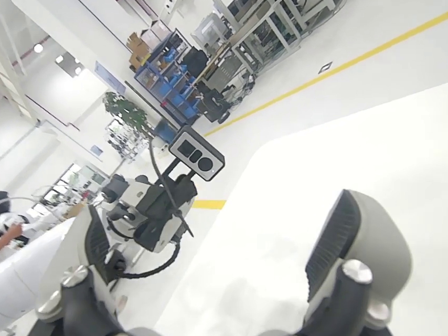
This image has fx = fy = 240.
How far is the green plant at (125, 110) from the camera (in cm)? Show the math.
Physical size ≈ 131.1 cm
Edges: (104, 96), (152, 130)
Size in the image = sqrt((152 - 104)^2 + (130 - 96)^2) = 59 px
Distance = focal length * physical size / size in the image = 240 * 131.1 / 59 = 533.3 cm
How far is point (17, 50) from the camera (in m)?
5.54
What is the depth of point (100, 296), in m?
0.08
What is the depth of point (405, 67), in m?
1.53
